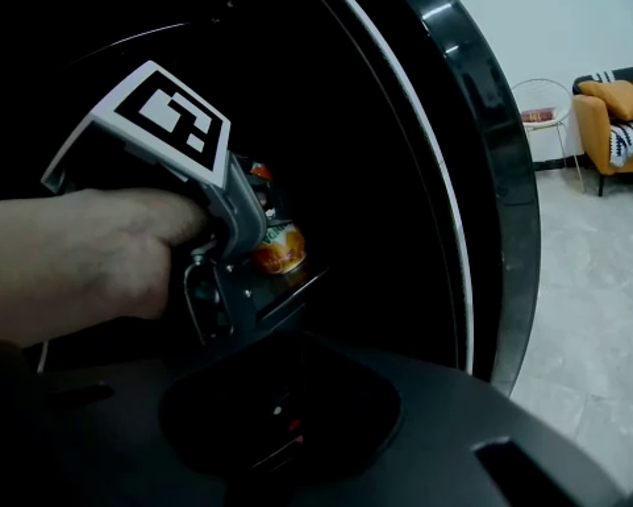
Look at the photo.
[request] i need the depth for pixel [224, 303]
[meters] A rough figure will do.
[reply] approx. 0.11 meters
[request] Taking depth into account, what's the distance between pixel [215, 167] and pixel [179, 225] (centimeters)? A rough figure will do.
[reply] approx. 3 centimeters
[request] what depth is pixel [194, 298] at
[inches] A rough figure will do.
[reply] approx. 4 inches
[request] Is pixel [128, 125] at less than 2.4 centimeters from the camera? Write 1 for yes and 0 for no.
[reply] 0
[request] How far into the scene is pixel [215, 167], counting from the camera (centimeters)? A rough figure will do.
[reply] approx. 9 centimeters
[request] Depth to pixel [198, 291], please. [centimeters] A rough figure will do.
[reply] approx. 10 centimeters
